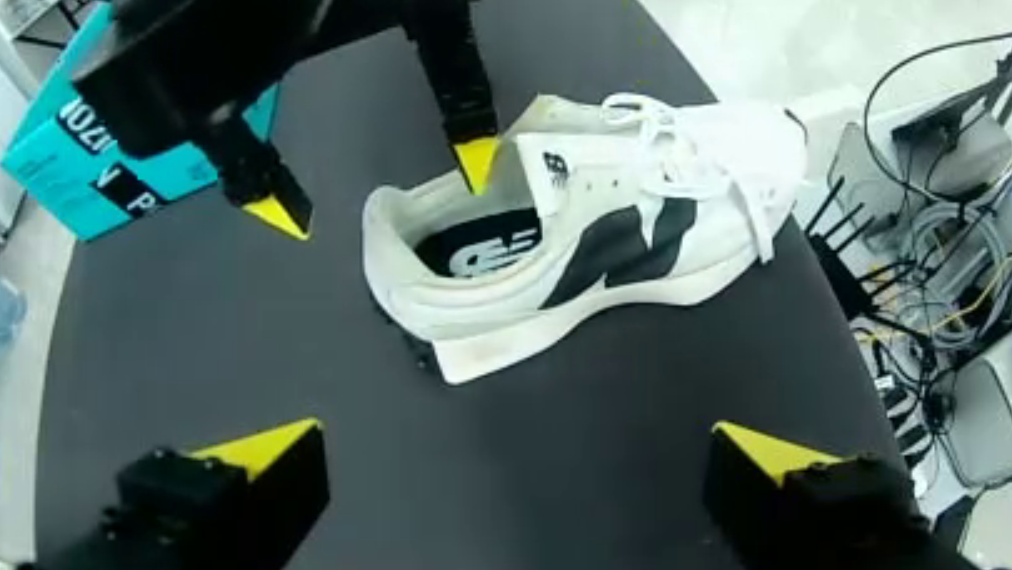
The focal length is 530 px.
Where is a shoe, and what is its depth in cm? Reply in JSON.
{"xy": [598, 223], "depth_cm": 26.0}
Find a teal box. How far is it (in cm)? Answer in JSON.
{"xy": [93, 148], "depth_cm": 38.1}
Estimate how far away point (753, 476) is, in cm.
8.4
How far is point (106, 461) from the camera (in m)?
0.320
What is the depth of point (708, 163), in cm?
28.0
